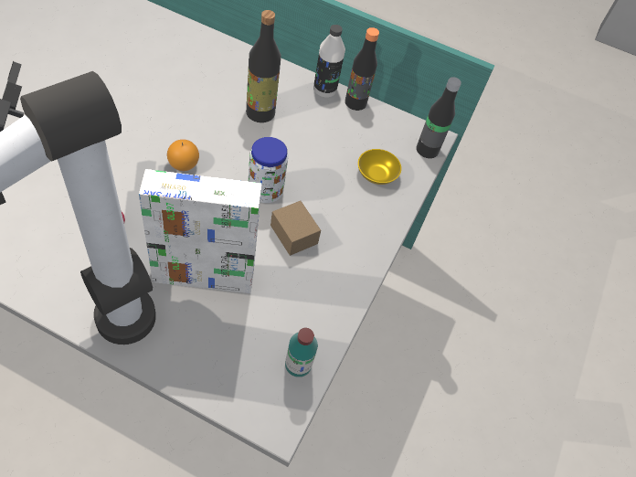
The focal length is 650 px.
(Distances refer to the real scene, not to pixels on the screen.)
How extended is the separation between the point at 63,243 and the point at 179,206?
40.0cm

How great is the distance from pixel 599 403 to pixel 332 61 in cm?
134.8

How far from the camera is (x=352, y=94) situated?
5.558ft

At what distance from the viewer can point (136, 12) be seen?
1842 mm

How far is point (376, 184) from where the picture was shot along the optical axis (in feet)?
5.174

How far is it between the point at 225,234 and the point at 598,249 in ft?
5.590

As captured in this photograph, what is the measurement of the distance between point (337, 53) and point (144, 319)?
2.677 ft

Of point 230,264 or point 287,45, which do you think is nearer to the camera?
point 230,264

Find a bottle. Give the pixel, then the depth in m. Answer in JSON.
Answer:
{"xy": [301, 353], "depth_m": 1.209}

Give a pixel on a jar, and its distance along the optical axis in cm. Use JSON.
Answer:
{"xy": [269, 167], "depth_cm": 141.6}

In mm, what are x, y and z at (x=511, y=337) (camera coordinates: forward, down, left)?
(2155, 325, -633)

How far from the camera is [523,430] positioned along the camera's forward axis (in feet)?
6.493

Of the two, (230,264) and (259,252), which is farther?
(259,252)

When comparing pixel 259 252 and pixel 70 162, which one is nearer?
pixel 70 162

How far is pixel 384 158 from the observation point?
64.03 inches

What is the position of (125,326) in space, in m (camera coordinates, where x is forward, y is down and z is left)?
(1.264, 0.173, 0.377)

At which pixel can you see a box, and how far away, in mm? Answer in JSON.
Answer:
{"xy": [200, 229], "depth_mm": 1195}

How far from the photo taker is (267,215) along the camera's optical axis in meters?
1.502

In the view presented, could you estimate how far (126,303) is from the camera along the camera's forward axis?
1.186 m

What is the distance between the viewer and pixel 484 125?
2.701 metres
